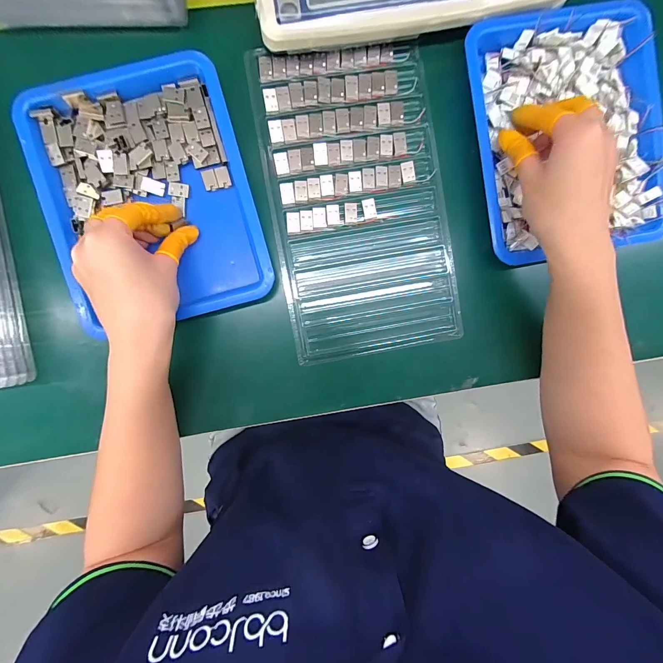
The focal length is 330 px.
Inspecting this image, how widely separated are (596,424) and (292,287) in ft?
0.97

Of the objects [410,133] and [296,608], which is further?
[410,133]

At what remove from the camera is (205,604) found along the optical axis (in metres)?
0.20

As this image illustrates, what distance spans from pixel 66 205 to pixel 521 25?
435 millimetres

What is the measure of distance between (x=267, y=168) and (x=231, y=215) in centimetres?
5.6

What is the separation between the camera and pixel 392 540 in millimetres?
216

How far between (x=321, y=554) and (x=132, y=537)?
0.17 metres

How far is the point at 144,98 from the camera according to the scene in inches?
11.42

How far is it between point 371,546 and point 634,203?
1.268 feet

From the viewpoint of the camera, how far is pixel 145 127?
0.29 m

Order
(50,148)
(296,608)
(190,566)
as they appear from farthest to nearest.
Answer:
(50,148) → (190,566) → (296,608)

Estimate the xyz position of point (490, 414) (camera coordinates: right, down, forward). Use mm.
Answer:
(539, 283, 1120)

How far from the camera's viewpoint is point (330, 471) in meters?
0.28

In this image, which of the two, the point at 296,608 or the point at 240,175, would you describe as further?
the point at 240,175

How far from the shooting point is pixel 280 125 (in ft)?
1.00

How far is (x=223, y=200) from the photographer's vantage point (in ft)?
1.01

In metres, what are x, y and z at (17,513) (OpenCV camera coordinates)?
(-1.164, 0.674, 1.227)

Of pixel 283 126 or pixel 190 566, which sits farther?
pixel 283 126

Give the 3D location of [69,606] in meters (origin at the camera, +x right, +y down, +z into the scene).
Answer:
(-0.184, 0.193, 0.233)

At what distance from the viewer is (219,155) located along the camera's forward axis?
302mm

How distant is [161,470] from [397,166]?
34.5 centimetres

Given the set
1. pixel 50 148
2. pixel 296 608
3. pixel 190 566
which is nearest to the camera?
pixel 296 608

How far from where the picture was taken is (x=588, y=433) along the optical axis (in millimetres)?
296
